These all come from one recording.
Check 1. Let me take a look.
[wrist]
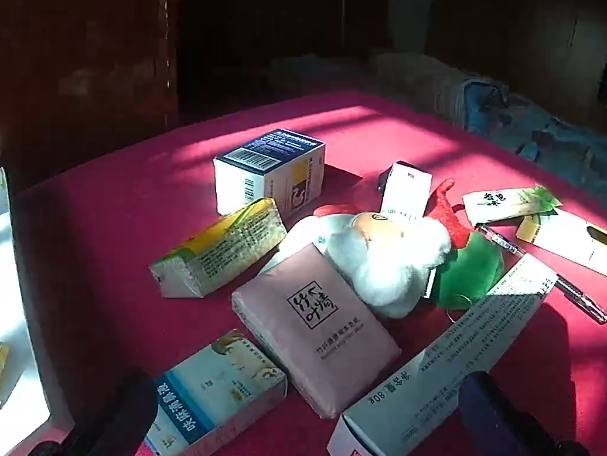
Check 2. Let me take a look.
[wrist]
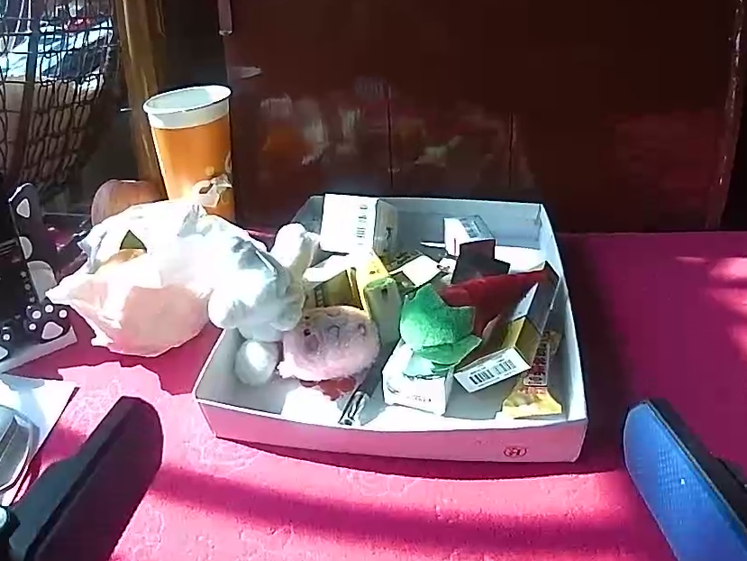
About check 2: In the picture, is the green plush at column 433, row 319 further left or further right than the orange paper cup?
right
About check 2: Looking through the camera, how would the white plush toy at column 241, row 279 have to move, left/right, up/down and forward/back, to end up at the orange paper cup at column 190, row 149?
left: 8.8 centimeters, up: 11.1 centimeters, forward: 13.0 centimeters
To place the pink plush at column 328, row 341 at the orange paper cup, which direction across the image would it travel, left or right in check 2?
left
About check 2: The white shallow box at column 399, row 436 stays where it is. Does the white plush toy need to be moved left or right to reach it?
right
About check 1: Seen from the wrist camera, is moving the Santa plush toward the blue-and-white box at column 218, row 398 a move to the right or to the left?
left
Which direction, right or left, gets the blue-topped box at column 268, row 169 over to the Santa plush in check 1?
right
